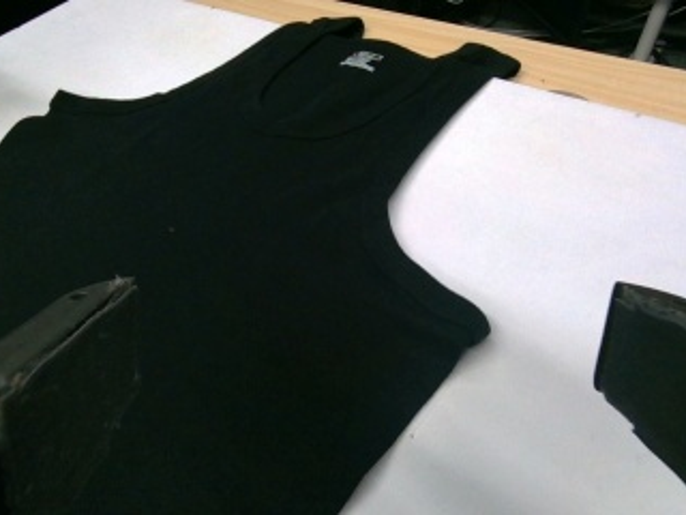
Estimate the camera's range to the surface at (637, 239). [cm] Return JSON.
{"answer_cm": 23.4}

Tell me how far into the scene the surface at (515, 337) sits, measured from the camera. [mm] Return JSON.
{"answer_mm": 208}

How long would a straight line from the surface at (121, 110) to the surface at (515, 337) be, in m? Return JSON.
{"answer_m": 0.333}

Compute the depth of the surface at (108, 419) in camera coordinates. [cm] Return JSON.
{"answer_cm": 7.4}

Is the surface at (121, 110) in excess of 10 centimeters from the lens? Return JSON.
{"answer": true}

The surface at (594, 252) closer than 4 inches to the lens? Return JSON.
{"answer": false}

